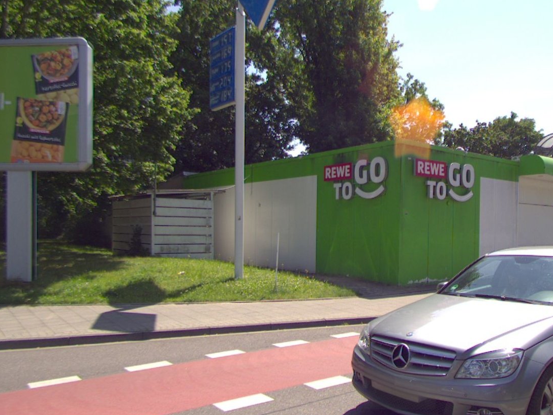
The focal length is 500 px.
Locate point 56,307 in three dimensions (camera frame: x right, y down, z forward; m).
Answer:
(-4.10, 1.83, 10.03)

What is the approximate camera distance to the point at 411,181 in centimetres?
1319

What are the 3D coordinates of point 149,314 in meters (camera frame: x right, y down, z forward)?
(-2.21, 1.83, 9.22)

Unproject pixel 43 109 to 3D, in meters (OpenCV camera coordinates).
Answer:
(-5.14, -2.09, 12.21)

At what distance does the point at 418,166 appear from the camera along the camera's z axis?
13170 mm

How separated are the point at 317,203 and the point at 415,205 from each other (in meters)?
3.62

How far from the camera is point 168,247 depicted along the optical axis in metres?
17.3

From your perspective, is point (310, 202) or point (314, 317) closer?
point (314, 317)

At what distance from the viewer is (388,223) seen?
13315 mm

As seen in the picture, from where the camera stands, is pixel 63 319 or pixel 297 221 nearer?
pixel 63 319

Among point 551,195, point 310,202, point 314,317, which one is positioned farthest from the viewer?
point 551,195

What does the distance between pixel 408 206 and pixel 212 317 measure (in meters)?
6.49

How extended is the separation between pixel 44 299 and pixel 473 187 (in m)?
11.5

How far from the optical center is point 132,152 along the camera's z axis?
1459 cm

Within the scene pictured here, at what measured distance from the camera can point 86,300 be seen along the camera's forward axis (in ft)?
34.4

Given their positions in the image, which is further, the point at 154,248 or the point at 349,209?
the point at 154,248

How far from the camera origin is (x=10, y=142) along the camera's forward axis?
12.4 metres

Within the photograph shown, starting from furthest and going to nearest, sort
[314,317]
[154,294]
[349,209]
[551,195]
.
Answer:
1. [551,195]
2. [349,209]
3. [154,294]
4. [314,317]

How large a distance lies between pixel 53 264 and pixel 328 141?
20191 millimetres

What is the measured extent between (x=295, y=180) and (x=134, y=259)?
559 cm

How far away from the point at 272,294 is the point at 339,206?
4.87 meters

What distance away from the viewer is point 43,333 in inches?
308

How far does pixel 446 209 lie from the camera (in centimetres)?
1399
